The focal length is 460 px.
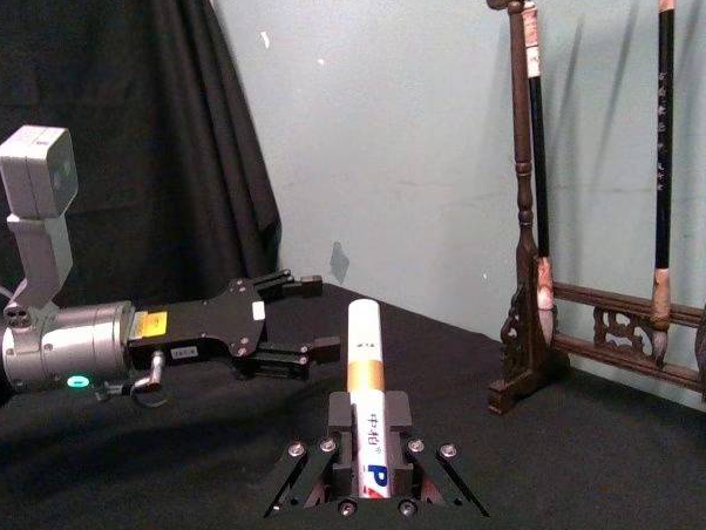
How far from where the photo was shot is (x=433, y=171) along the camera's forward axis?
1.858 ft

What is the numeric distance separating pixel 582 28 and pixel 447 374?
0.333 metres

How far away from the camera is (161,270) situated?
36.79 inches

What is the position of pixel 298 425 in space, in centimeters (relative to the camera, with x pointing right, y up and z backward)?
(-5.0, -14.6, -42.3)

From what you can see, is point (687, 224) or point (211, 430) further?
point (211, 430)

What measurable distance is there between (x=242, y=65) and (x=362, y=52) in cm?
44.5

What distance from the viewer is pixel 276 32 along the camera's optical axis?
0.808 m

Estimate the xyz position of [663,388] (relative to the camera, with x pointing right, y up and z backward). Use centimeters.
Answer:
(25.9, -10.4, -38.7)

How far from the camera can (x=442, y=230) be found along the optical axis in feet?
1.890

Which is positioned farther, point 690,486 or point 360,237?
point 360,237

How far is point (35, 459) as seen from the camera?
425 mm

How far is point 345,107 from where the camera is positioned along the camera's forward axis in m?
0.687

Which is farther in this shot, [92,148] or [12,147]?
[92,148]

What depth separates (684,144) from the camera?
329 mm

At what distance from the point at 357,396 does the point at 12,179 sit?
0.712 feet

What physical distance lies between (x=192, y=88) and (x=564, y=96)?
73.7 cm

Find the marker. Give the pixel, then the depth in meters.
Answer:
[364,376], 0.161 meters

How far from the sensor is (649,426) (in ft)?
1.167
